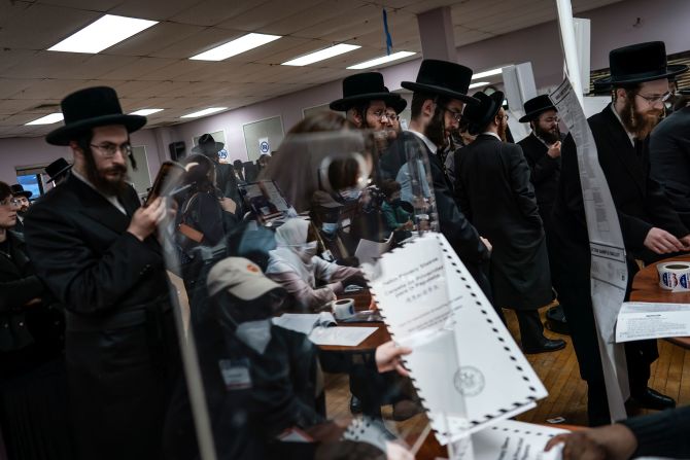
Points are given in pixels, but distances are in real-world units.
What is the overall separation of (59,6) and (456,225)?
136 inches

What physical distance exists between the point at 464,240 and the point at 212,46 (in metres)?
4.76

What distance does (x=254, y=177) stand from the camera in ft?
3.08

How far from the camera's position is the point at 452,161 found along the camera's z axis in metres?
3.73

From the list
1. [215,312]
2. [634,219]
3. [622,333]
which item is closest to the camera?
[215,312]

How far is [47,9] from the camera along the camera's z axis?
11.8 ft

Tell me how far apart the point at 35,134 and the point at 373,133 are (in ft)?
11.5

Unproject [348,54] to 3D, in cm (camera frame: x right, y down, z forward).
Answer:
(5, -268, 750)

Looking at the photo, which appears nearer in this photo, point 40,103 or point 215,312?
point 215,312

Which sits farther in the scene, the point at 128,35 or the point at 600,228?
the point at 128,35

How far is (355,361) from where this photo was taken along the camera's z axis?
0.80 metres

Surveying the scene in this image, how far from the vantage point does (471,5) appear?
657cm

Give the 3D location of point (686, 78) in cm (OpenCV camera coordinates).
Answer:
(524, -232, 757)

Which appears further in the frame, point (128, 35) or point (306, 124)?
point (128, 35)

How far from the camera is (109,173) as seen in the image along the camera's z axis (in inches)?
56.2

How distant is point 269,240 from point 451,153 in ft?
11.1

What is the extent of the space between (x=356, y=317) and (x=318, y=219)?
0.44m

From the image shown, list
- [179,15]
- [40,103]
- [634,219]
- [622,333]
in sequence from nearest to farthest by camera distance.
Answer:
[622,333] → [634,219] → [40,103] → [179,15]

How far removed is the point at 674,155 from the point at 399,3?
4054mm

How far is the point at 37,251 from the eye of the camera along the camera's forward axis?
4.53ft

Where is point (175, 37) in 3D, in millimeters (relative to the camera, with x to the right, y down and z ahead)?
(-1710, -1944, 4977)

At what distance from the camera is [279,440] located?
655 mm

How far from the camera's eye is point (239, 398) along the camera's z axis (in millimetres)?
624
